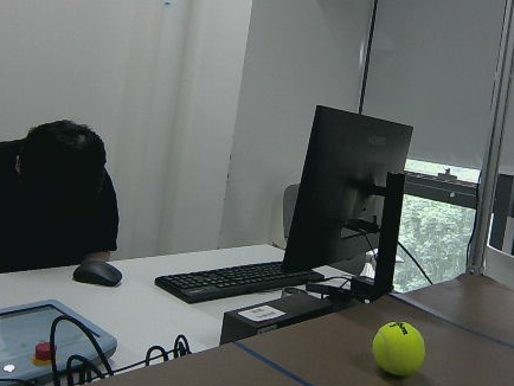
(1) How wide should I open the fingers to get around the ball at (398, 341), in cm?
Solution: 6.8 cm
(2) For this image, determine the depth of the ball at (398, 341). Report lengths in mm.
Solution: 714 mm
